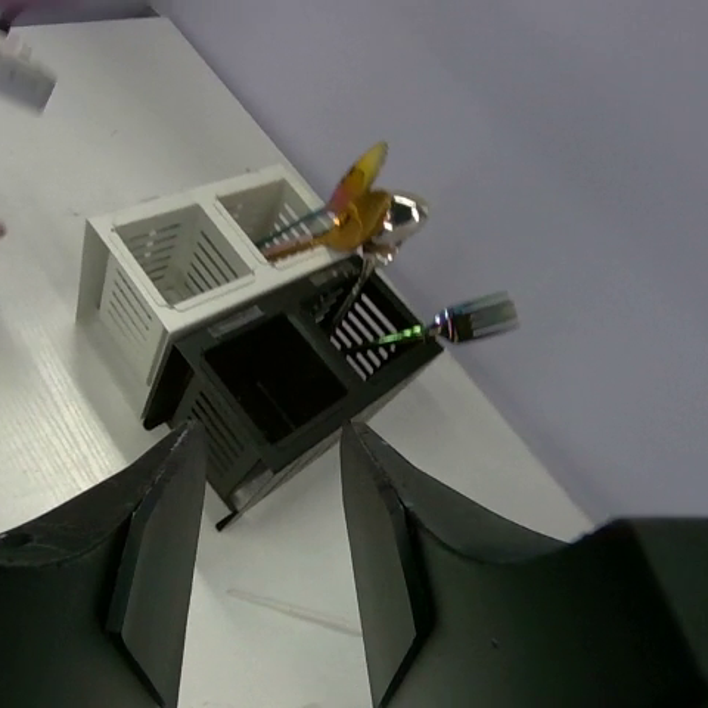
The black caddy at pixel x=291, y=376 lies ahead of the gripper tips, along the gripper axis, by 0.19 metres.
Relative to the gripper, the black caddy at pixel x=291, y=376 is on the right.
